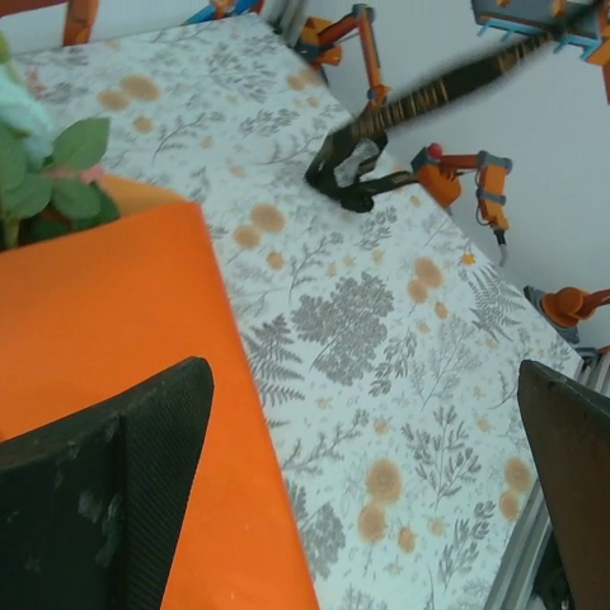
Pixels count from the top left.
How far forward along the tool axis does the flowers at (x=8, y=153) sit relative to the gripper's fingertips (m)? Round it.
about 0.22 metres

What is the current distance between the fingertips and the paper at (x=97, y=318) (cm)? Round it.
about 28 centimetres

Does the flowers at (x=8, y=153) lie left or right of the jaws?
left

